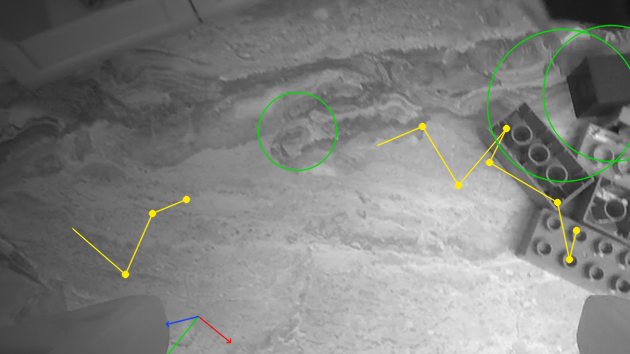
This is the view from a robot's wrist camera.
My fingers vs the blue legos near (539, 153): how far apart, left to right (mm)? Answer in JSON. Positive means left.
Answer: {"left_mm": -105}
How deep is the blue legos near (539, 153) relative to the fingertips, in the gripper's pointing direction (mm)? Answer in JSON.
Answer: {"result_mm": 183}
